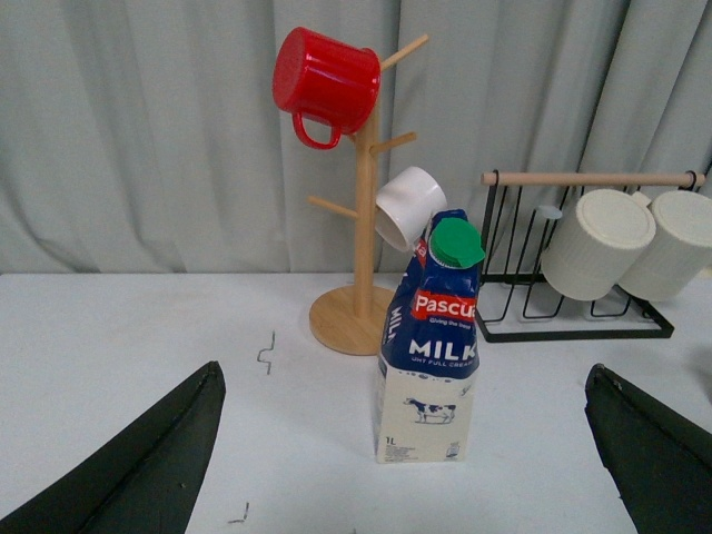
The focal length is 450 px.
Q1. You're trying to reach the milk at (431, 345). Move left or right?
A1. right

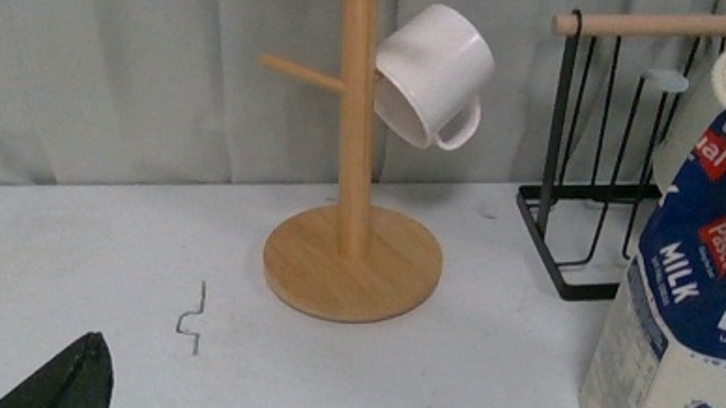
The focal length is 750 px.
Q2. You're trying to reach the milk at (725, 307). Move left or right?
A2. right

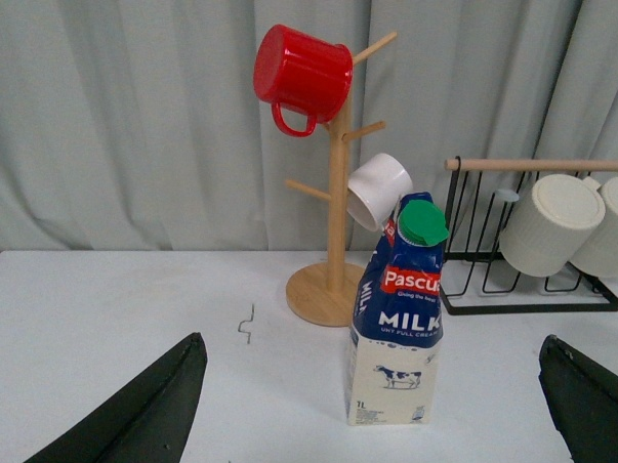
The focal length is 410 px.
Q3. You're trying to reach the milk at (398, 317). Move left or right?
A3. right

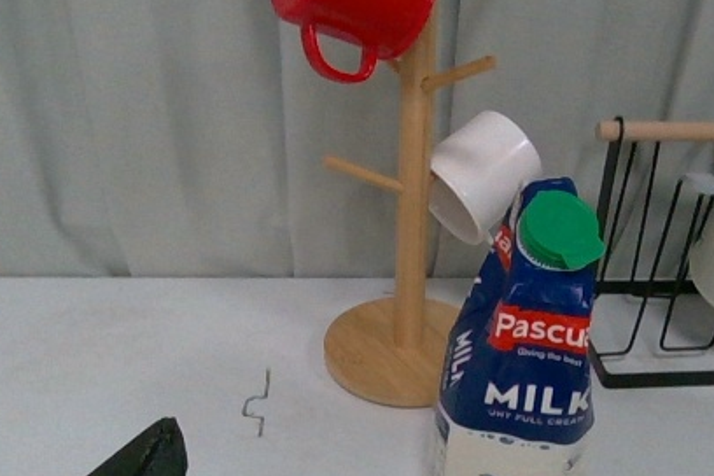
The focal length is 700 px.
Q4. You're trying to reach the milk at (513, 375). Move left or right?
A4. right

